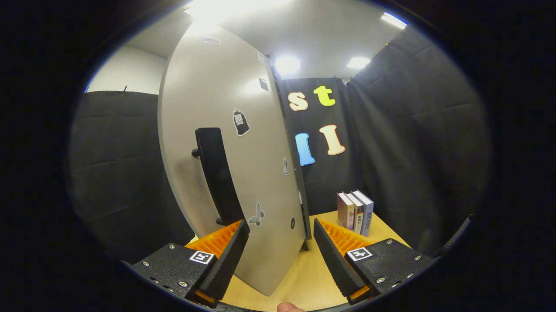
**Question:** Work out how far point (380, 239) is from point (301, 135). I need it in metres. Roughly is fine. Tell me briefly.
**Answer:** The distance of point (380, 239) from point (301, 135) is about 1.12 metres.

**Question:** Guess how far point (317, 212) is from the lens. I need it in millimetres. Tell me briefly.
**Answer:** Point (317, 212) appears at a camera distance of 1156 millimetres.

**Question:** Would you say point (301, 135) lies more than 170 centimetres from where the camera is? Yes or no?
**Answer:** No

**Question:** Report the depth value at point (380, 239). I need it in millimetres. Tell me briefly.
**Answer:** The estimated depth of point (380, 239) from the camera is 403 millimetres.

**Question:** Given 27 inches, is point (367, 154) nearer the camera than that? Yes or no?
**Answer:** No

